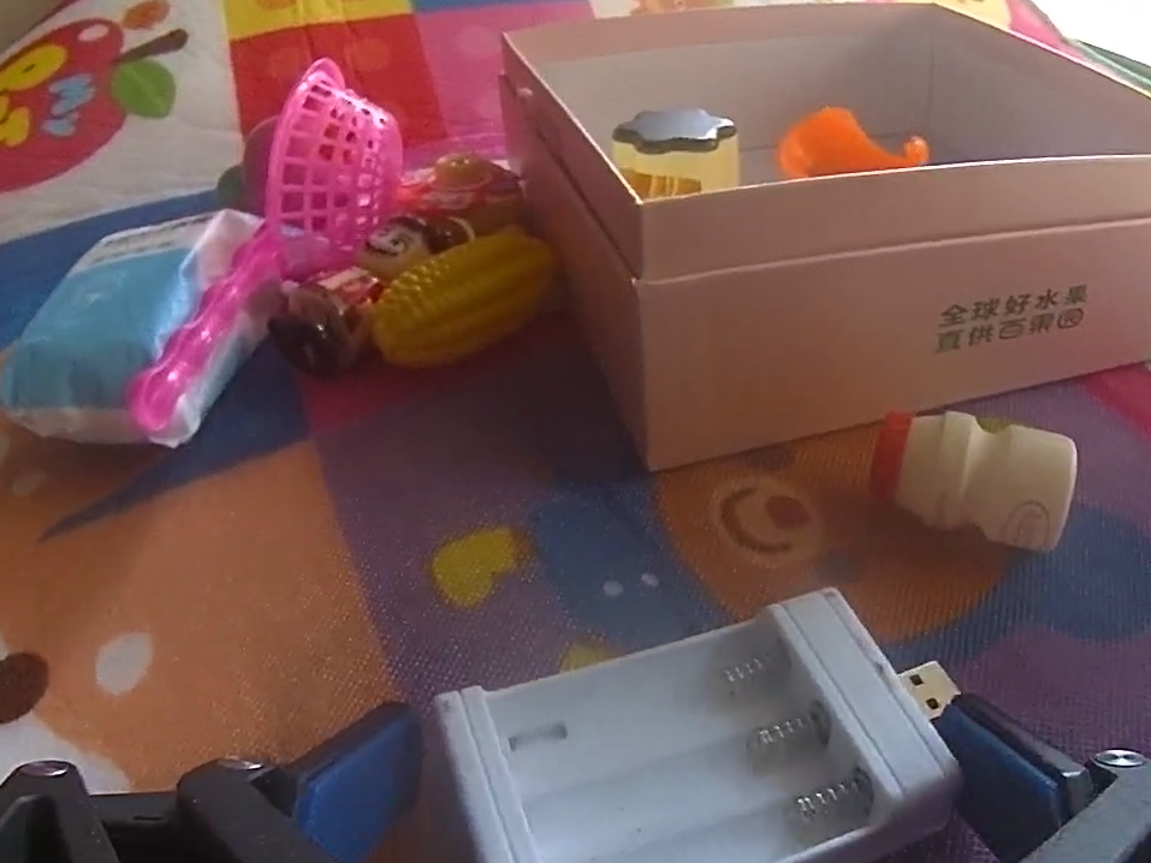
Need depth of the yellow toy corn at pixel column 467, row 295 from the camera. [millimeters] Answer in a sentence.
The yellow toy corn at pixel column 467, row 295 lies at roughly 239 millimeters from the camera.
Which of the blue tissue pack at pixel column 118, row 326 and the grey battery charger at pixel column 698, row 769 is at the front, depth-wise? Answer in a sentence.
Comparing the blue tissue pack at pixel column 118, row 326 with the grey battery charger at pixel column 698, row 769, the nearer to the camera is the grey battery charger.
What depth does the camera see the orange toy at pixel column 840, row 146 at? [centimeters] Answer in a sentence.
The z-distance from the camera to the orange toy at pixel column 840, row 146 is 30.7 centimeters.
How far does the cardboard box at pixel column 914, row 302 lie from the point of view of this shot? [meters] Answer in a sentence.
The cardboard box at pixel column 914, row 302 is at a depth of 0.205 meters.
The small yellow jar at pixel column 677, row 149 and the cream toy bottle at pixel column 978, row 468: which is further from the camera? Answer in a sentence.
Of the small yellow jar at pixel column 677, row 149 and the cream toy bottle at pixel column 978, row 468, the one farther from the camera is the small yellow jar.
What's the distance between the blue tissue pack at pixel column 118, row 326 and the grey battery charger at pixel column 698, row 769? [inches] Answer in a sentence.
The 3D distance between the blue tissue pack at pixel column 118, row 326 and the grey battery charger at pixel column 698, row 769 comes to 7.6 inches.
